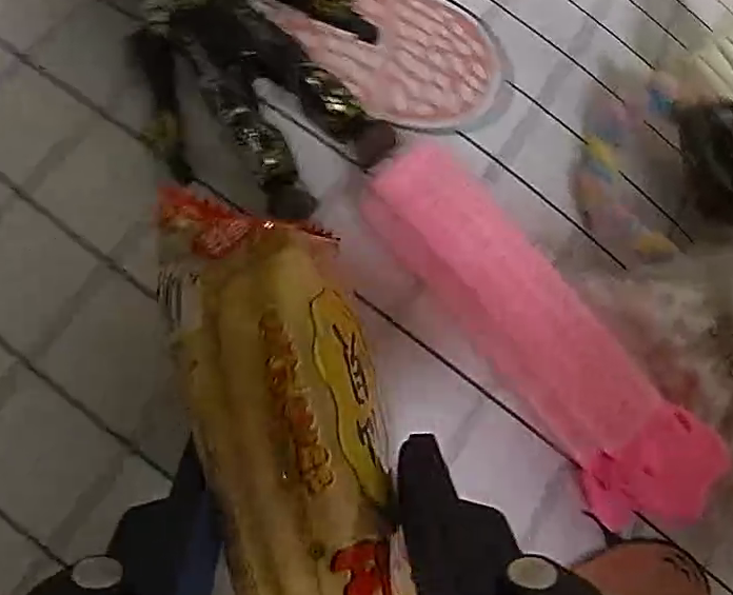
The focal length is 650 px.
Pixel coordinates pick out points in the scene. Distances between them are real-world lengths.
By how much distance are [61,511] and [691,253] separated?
0.528 feet

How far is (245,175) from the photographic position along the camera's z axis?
0.502ft

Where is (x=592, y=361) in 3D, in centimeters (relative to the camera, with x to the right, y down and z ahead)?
(5.0, 1.4, 13.6)

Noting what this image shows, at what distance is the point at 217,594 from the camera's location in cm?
12.3

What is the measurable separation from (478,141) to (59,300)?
0.119 meters

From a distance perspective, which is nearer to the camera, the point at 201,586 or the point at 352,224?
the point at 201,586

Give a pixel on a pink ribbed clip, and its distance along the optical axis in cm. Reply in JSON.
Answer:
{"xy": [520, 323], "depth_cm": 13.6}

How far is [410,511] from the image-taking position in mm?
97

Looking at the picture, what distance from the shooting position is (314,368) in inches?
4.11

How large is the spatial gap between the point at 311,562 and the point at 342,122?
0.093 metres

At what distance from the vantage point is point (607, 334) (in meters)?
0.139

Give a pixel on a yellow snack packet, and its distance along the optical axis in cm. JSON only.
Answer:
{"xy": [289, 363], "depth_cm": 10.3}

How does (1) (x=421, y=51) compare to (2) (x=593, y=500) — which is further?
(1) (x=421, y=51)

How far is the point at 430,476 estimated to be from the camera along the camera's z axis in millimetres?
105

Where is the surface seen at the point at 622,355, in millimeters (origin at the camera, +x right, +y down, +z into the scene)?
(58, 13, 138)

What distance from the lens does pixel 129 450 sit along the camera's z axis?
127 millimetres

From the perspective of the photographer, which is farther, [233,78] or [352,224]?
[352,224]

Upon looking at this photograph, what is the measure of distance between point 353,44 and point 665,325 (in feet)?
0.374

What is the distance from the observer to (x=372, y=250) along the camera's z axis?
15.7cm
